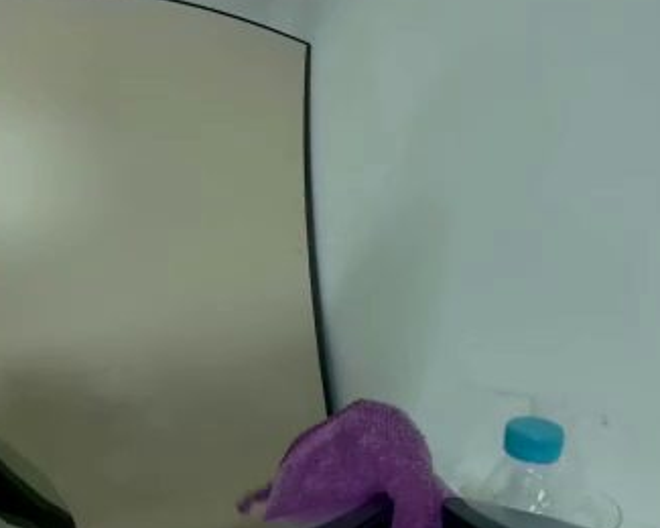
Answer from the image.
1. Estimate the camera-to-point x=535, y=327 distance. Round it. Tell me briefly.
That's 28 centimetres.
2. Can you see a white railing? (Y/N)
N
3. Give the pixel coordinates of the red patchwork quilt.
I can't tell, because I don't see any red patchwork quilt.
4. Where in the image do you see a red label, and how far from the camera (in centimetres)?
This photo doesn't show any red label.
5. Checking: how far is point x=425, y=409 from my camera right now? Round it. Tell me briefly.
I'd say 41 centimetres.
